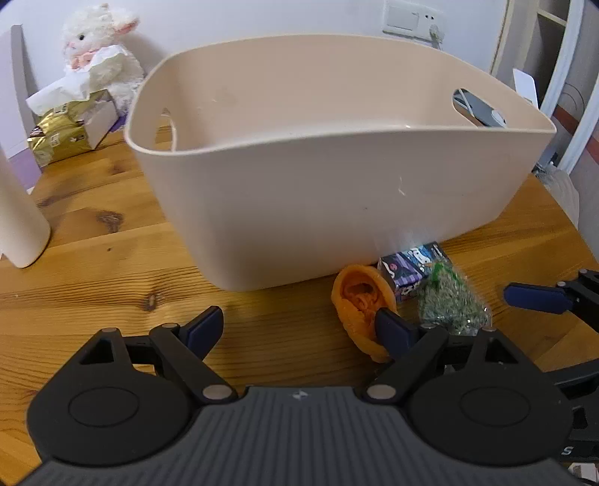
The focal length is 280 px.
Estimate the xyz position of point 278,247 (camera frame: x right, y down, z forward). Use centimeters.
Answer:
(-1.0, 0.2, 13.9)

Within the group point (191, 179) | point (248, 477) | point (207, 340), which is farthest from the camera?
point (207, 340)

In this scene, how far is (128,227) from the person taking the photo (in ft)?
0.72

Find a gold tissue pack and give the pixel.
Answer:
(64, 131)

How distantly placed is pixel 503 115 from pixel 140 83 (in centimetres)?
55.3

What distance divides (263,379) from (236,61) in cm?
26.6

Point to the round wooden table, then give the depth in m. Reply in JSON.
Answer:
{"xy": [112, 262], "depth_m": 0.197}

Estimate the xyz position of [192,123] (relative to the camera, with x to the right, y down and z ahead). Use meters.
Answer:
(-0.104, -0.117, 0.239)

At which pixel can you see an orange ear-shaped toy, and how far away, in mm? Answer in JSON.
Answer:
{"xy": [359, 303], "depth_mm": 154}

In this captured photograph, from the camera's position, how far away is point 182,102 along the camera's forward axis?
8.48 inches

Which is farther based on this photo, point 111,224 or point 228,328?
point 111,224

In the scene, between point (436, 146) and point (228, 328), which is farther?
point (228, 328)

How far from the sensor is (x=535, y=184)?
0.28 meters

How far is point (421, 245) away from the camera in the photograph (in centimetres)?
18.5

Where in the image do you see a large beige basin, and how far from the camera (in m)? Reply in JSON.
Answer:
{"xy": [337, 187], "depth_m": 0.111}

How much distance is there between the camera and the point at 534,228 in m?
0.23

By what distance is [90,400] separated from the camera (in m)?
0.04

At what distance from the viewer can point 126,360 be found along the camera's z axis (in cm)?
6.9

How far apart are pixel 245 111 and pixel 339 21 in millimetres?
404

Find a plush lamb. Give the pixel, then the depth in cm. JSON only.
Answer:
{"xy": [101, 49], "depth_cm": 28.3}

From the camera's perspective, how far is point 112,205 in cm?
23.8

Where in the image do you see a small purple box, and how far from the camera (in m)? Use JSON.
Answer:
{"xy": [412, 267], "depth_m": 0.173}

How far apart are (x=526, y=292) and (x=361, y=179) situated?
15.4 cm
